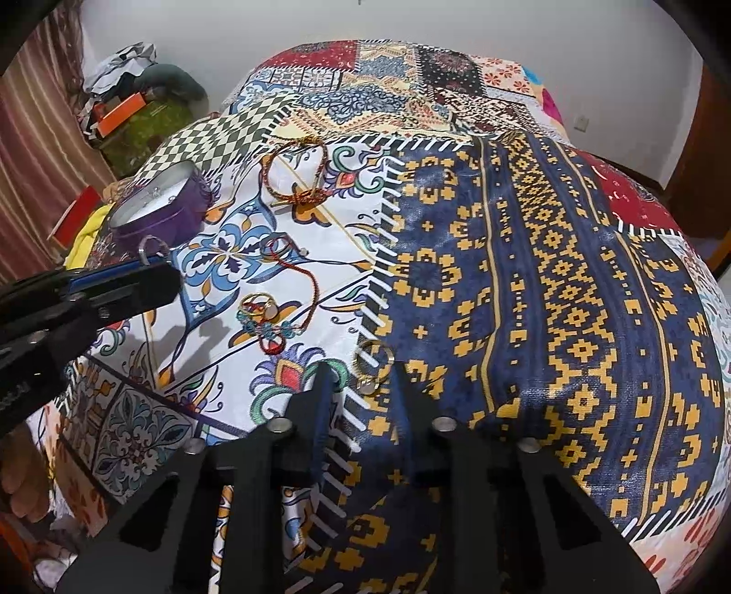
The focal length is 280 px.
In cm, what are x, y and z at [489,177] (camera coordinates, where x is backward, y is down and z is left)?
(-16.3, -8.5, -9.0)

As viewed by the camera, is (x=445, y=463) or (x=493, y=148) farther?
(x=493, y=148)

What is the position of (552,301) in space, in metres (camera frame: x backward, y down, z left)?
(-0.095, 0.000, -0.079)

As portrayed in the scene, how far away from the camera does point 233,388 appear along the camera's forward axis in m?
0.121

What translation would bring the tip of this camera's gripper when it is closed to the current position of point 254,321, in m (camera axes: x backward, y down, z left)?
(-0.012, -0.026, 0.055)

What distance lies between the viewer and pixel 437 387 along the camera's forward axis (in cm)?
10.2

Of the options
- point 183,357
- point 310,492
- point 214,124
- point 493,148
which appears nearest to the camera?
point 310,492

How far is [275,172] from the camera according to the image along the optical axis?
18.7 centimetres

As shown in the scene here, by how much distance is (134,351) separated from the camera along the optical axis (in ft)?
0.444

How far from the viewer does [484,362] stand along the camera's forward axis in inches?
3.63

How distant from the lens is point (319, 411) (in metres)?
0.088

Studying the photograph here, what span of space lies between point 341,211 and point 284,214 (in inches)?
1.63

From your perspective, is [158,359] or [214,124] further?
[214,124]

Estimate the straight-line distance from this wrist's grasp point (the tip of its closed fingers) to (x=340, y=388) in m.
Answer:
0.011

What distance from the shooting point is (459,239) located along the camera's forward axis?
0.160m

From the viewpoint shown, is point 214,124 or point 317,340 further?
point 214,124

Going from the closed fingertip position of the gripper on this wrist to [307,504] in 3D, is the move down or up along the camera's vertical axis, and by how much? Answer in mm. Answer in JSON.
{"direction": "down", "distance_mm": 41}

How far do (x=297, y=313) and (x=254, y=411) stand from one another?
54 mm

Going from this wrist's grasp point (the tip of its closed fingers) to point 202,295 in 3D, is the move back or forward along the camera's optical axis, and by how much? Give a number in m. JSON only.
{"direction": "forward", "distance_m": 0.025}

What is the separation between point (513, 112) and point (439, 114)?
0.883ft

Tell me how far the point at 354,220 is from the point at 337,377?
0.328ft

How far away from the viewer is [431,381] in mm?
108

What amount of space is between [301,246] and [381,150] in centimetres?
9.3

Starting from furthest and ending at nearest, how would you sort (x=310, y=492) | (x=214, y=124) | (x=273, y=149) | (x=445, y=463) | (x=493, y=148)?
(x=214, y=124), (x=273, y=149), (x=493, y=148), (x=310, y=492), (x=445, y=463)

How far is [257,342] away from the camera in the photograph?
13.4 cm

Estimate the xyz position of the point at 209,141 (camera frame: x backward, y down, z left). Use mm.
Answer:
(-261, -189, 173)

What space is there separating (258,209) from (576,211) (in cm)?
20.5
